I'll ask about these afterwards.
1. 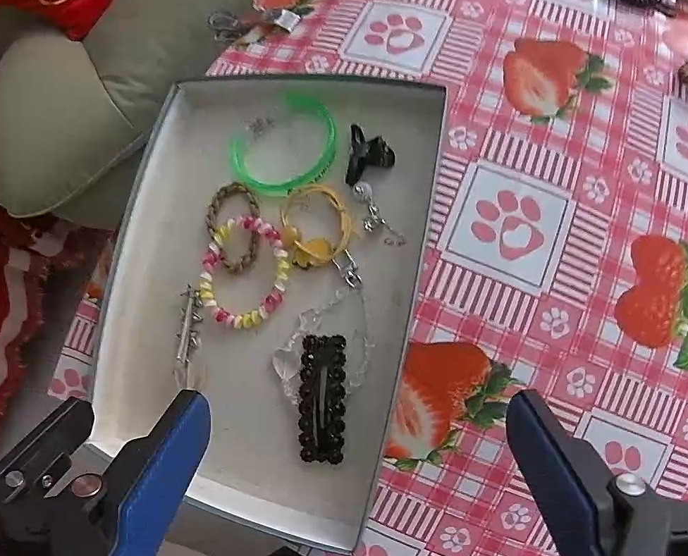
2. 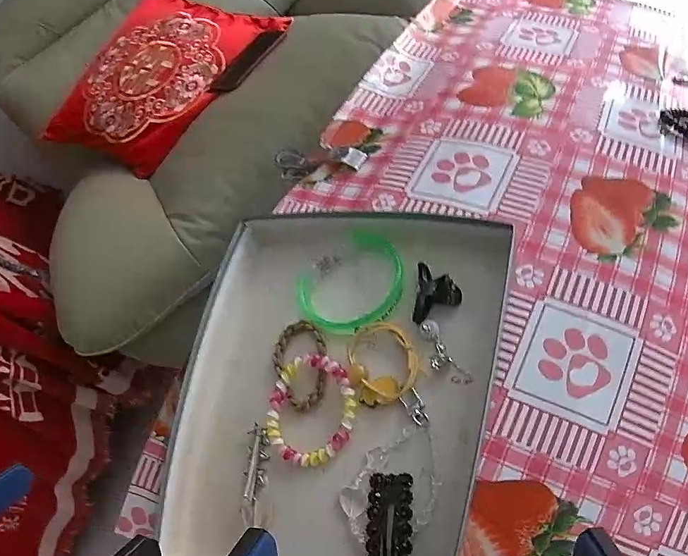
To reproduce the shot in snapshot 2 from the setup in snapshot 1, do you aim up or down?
up
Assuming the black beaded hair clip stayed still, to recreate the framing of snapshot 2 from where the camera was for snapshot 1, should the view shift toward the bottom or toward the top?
toward the top
